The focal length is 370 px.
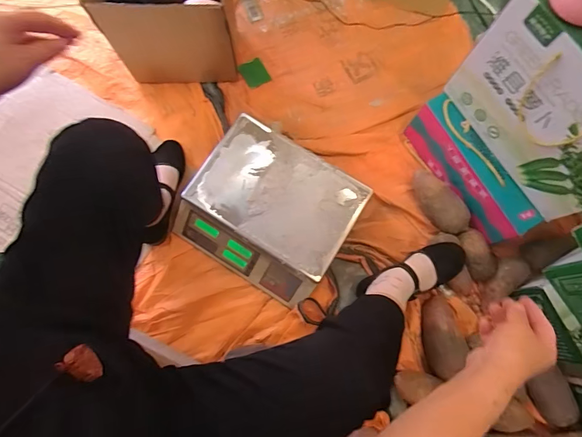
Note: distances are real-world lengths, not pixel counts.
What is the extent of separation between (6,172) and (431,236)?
103.6 cm

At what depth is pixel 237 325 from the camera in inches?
31.73

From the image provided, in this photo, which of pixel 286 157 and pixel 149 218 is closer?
pixel 149 218

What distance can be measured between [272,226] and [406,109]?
0.476 meters

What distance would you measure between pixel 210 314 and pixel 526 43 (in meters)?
0.772

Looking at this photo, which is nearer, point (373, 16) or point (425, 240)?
point (425, 240)

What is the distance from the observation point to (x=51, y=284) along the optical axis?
1.605 feet

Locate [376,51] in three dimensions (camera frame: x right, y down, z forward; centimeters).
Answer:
(22.8, -45.0, 98.9)

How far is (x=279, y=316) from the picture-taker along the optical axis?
808 millimetres

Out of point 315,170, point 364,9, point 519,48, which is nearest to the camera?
point 519,48

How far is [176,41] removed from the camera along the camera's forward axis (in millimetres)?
790

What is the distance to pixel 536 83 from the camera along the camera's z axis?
1.988 feet

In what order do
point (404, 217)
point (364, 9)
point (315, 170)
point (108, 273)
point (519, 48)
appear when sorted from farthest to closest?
point (364, 9)
point (404, 217)
point (315, 170)
point (519, 48)
point (108, 273)

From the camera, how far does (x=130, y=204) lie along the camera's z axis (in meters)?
0.553

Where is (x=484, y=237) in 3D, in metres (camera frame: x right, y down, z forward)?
(0.429, 0.042, 0.818)

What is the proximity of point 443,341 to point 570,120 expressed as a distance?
1.503 feet

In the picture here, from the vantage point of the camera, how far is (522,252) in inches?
33.02

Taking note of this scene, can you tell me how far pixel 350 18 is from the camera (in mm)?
1017

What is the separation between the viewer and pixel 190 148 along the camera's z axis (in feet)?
2.966

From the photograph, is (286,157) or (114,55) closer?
(286,157)

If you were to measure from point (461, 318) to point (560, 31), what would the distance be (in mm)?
571

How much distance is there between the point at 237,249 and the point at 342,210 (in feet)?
0.791

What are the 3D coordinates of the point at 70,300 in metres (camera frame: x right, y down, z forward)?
(-0.293, 0.109, 0.490)
